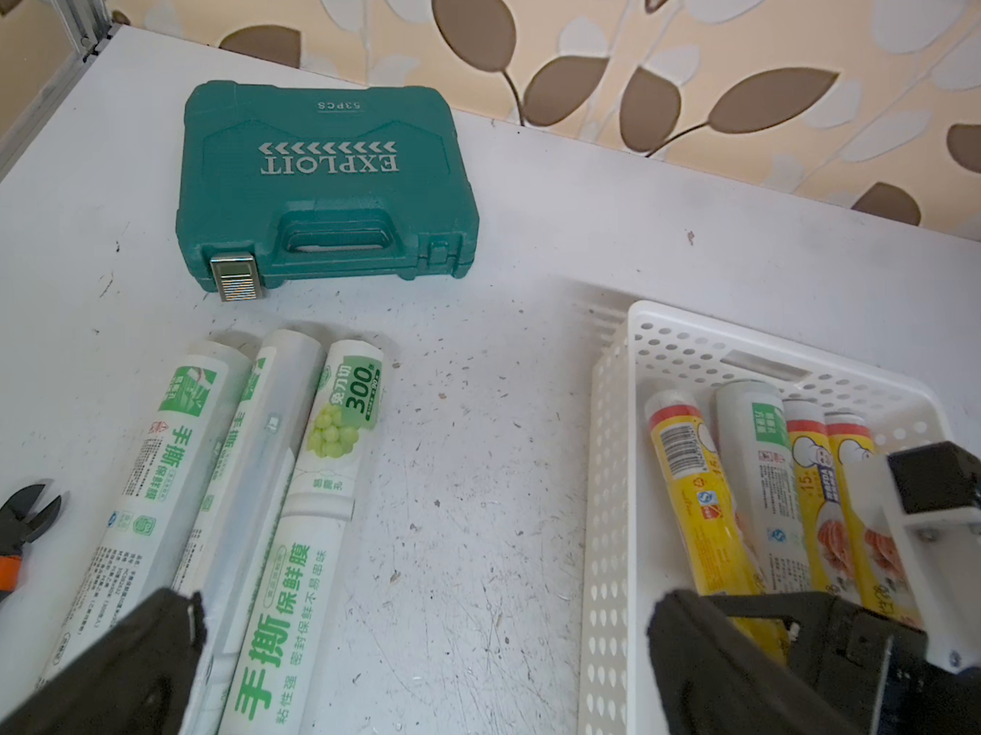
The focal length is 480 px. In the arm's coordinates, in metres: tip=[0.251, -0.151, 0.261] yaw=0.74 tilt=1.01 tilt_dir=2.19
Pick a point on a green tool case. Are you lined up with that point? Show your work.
Green tool case: at (324, 185)
Going straight down, the gripper lands at: (351, 630)
Error right in the picture ≈ -0.049 m
Error up in the picture ≈ 0.304 m
Picture right, in the arm's axes = (cos(yaw), sin(yaw)) = (cos(0.74), sin(0.74)) = (0.738, 0.674)
Picture up, in the arm's axes = (-sin(yaw), cos(yaw)) = (-0.674, 0.738)
Move = error right × picture right + error up × picture up = -0.049 × (0.738, 0.674) + 0.304 × (-0.674, 0.738) = (-0.241, 0.191) m
Target = tip + move = (0.251, -0.151) + (-0.241, 0.191) = (0.010, 0.040) m
Distance to move = √((-0.241)² + 0.191²) = 0.308 m
Lined up (within 0.02 m)? 0.308 ≥ 0.02, so no
